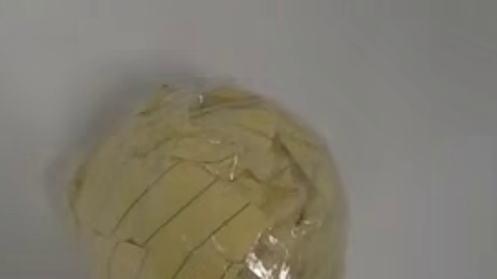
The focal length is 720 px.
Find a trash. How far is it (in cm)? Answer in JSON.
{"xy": [211, 219], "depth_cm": 14.7}
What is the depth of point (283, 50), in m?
0.215
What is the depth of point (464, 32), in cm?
22.4
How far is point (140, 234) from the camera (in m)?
0.153
